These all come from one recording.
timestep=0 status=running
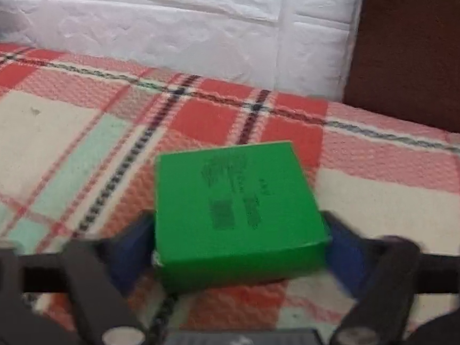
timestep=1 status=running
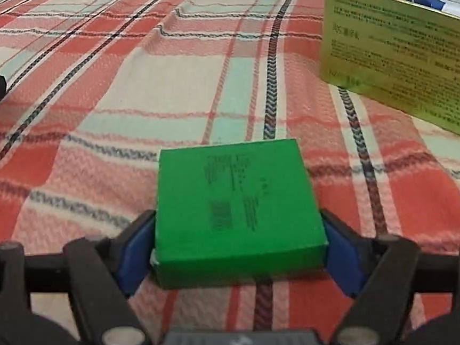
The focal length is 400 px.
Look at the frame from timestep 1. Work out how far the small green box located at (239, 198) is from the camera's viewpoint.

5.1 inches

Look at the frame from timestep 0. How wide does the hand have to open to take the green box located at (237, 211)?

2.3 inches

